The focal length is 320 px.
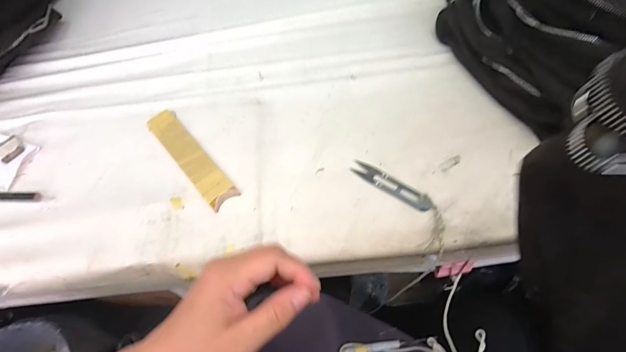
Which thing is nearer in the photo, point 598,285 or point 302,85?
point 598,285

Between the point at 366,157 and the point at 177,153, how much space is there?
0.796 ft

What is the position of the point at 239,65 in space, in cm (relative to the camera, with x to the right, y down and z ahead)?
(-12.0, -18.0, 52.5)

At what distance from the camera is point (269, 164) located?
1.326ft

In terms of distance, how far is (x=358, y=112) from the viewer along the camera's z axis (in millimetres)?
448

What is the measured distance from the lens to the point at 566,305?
0.784 ft

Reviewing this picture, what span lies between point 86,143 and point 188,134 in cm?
14.1

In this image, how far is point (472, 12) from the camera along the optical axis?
478 mm

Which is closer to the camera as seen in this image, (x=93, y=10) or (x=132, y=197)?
(x=132, y=197)

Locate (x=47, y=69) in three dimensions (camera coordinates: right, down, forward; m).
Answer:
(-0.433, -0.173, 0.526)

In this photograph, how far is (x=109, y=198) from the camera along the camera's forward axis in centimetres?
37.6

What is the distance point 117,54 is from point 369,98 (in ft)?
1.372

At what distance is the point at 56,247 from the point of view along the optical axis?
0.352 metres

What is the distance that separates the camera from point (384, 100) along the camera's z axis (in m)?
0.458

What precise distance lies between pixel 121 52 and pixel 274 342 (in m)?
0.511

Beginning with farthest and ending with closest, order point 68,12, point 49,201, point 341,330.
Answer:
point 68,12, point 341,330, point 49,201

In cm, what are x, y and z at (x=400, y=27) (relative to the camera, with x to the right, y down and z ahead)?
(15.0, -25.4, 55.3)

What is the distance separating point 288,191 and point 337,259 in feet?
0.321

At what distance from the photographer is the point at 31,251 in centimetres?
35.6

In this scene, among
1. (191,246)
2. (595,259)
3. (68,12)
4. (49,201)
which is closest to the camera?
(595,259)

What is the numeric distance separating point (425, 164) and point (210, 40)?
1.316 ft

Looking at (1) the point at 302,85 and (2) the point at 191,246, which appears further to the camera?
(1) the point at 302,85

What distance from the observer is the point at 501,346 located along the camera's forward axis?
433 millimetres
